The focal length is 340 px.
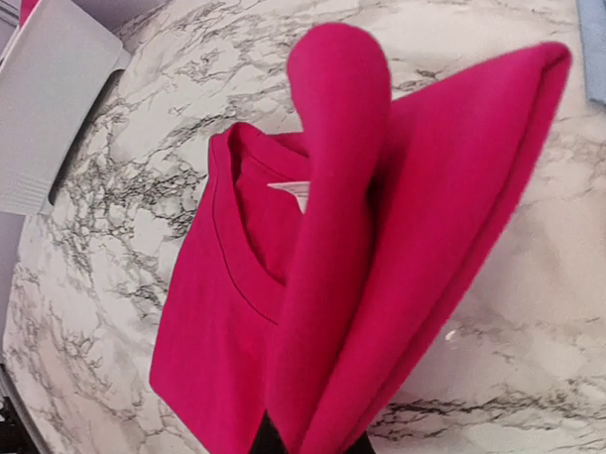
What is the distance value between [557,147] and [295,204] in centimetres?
15.4

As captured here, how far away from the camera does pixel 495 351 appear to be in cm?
14.9

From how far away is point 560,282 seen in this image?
14.0cm

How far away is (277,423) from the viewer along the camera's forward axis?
0.227ft

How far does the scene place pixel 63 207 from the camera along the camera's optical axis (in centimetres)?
41.1

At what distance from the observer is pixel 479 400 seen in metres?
0.146

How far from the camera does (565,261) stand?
0.140 meters

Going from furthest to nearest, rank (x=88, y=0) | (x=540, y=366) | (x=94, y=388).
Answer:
(x=88, y=0)
(x=94, y=388)
(x=540, y=366)

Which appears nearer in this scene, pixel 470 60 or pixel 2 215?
pixel 470 60

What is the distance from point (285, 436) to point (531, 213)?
0.162m

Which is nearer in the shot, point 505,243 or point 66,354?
point 505,243

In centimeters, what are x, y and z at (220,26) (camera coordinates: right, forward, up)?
(-8.9, 32.1, 21.8)

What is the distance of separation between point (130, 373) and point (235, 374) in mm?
168

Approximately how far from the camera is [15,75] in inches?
11.19

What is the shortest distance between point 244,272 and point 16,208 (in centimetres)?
44.4

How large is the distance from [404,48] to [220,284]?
0.652ft

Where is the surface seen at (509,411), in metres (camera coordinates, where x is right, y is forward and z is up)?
(0.106, 0.136, -0.095)

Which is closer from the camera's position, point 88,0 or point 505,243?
point 505,243

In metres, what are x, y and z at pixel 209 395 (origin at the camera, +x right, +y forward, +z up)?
(-0.054, 0.179, -0.099)

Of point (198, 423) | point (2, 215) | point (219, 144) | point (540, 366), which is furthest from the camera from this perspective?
point (2, 215)

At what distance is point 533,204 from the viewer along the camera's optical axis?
155mm

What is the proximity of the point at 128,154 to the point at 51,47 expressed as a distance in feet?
0.620

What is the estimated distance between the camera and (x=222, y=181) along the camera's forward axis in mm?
207
